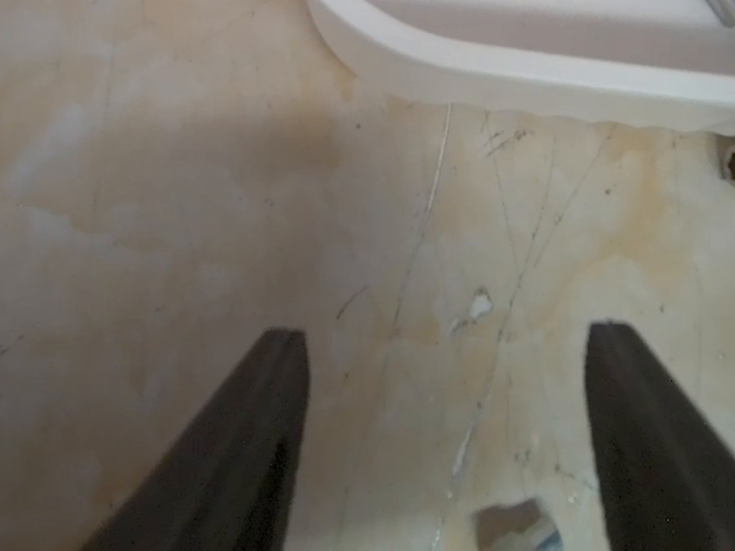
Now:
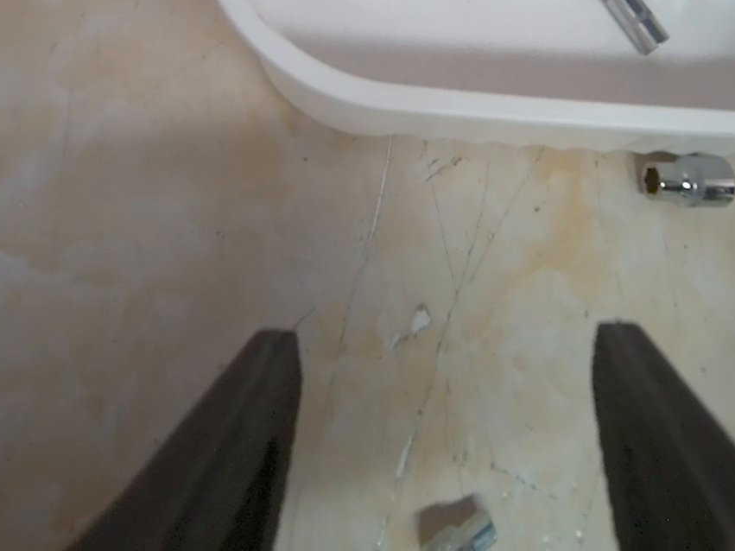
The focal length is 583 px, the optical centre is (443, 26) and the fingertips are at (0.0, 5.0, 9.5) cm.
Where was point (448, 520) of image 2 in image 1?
[510, 525]
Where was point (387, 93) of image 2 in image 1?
[453, 51]
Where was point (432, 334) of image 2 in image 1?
[492, 321]
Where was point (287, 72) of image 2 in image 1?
[347, 22]
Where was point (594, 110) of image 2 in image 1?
[677, 80]
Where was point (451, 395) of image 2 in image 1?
[513, 389]
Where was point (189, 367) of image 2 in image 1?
[226, 347]
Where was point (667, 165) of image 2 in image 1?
out of view
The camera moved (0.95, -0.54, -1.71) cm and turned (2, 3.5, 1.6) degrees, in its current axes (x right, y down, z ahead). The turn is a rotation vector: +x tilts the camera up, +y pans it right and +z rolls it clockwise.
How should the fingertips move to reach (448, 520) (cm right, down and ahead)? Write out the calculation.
Match in image 1: (510, 525)
Lens distortion: small
Corrected for the turn = (510, 525) rotated by (-2, -3.5, -1.6) degrees = (490, 557)
Parallax in x = 490 - 448 = 42 px
Pixels from centre = 490 - 443 = 47 px
Depth = (focal length × move right - pixels from centre × move ahead) / parallax = (583 × 0.95 - 47 × (-1.71)) / 42 = (553.85 - (-80.37)) / 42 = 634.22 / 42 = 15.1 cm
Right of the camera ≈ 0.1 cm
Down from the camera ≈ 12.0 cm
From the fingertips = (right, down, depth) - fingertips = (0.1, 12.0, 15.1) - (0.0, 5.0, 9.5) = (0.1, 7.0, 5.6) cm
Between the fingers? no
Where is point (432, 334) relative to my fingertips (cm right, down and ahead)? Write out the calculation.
Match in image 1: (492, 321)
Lens distortion: small
Corrected for the turn = (492, 321) rotated by (-2, -3.5, -1.6) degrees = (465, 345)
Parallax in x = 465 - 432 = 33 px
Pixels from centre = 465 - 443 = 22 px
Depth = (focal length × move right - pixels from centre × move ahead) / parallax = (583 × 0.95 - 22 × (-1.71)) / 33 = (553.85 - (-37.62)) / 33 = 591.47 / 33 = 17.9 cm
Right of the camera ≈ -0.3 cm
Down from the camera ≈ 8.9 cm
From the fingertips = (right, down, depth) - fingertips = (-0.3, 8.9, 17.9) - (0.0, 5.0, 9.5) = (-0.3, 3.9, 8.4) cm
Between the fingers? no
